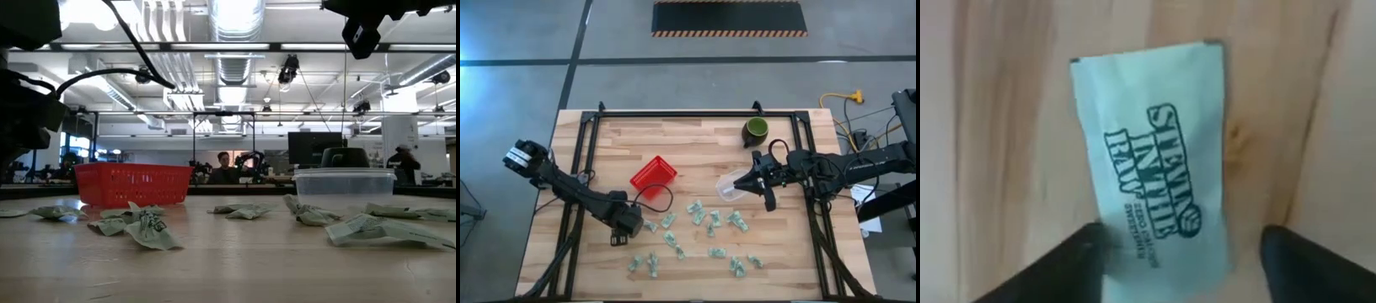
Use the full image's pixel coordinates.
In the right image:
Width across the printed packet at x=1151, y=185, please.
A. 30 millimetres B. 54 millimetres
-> A
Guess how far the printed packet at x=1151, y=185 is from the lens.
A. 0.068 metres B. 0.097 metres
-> B
